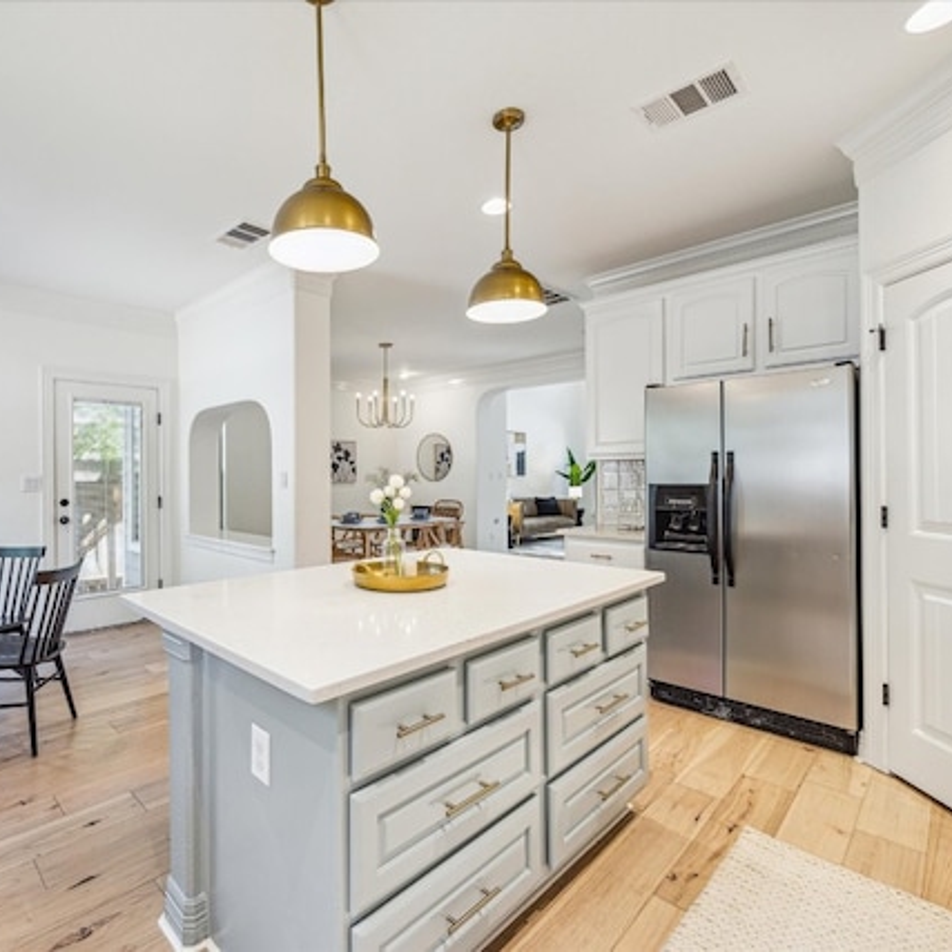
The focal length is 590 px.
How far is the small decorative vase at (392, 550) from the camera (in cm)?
206.2
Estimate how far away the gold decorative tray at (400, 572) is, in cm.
198.6
